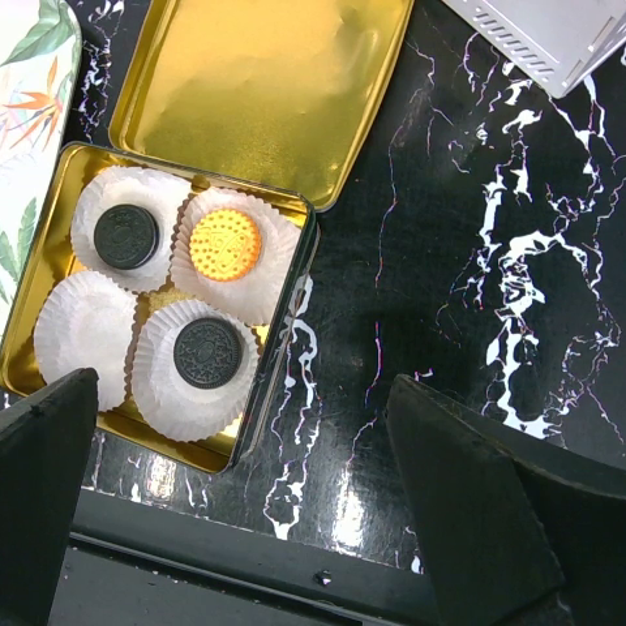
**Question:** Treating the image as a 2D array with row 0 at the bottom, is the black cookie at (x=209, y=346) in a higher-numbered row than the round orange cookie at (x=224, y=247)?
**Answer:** No.

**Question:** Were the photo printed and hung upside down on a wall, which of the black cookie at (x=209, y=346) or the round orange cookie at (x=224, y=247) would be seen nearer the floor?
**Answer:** The round orange cookie.

